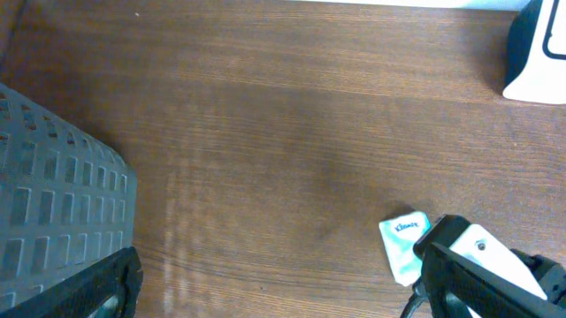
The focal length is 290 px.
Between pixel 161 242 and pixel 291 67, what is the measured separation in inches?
12.10

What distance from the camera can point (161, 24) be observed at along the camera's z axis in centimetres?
46.1

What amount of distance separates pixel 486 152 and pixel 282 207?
11.03 inches

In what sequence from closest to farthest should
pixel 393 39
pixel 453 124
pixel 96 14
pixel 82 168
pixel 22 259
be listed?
pixel 22 259 < pixel 82 168 < pixel 453 124 < pixel 393 39 < pixel 96 14

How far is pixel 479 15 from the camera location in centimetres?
41.8

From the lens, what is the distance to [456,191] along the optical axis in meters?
0.37

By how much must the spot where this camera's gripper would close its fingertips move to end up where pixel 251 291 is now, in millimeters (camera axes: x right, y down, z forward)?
(-40, 134, 268)

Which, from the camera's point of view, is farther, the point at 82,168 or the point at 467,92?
the point at 467,92

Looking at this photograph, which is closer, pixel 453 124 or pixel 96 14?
pixel 453 124

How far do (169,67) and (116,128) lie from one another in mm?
122

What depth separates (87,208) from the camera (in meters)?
0.29

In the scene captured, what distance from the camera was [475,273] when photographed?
0.243ft

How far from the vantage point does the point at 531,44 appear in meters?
0.33

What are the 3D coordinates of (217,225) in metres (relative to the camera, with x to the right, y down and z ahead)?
(-0.089, 0.088, 0.384)

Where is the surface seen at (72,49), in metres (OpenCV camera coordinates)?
(-0.345, -0.182, 0.465)

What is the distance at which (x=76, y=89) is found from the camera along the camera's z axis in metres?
0.45

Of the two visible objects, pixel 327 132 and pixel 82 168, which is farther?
pixel 327 132

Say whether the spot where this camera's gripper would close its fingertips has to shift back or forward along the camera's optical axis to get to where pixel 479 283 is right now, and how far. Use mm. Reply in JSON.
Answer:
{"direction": "back", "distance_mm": 25}

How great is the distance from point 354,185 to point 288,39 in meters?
0.24

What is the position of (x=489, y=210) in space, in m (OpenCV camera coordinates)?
(0.261, 0.064, 0.361)

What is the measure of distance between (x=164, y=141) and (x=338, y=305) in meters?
0.32

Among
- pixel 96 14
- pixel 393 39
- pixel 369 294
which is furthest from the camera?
pixel 96 14

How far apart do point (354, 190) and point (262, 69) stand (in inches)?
8.71

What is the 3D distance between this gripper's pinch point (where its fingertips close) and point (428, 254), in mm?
48

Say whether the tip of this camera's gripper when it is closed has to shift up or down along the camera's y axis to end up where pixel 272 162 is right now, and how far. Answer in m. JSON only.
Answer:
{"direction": "up", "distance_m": 0.031}

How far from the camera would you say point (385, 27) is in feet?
1.40

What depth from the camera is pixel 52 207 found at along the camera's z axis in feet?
0.79
